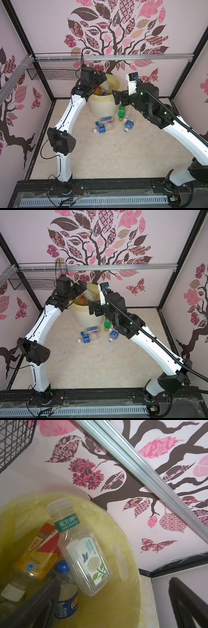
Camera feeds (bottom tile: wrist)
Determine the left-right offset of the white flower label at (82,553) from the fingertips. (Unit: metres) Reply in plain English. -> To be in line with the white flower label at (82,553), the fingertips should slide 0.049 m to the left.
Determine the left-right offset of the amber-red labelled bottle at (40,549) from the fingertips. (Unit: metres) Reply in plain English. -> To be in line with the amber-red labelled bottle at (40,549), the fingertips should slide 0.132 m to the left.
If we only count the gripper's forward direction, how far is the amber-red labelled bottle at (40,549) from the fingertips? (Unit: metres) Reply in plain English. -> The gripper's remaining advance to be level with the amber-red labelled bottle at (40,549) is 0.108 m.
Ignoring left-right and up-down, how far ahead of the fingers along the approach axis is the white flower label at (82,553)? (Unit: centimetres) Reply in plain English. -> Along the gripper's pointing direction, the white flower label at (82,553) lies ahead of the fingertips by 8.6 cm.
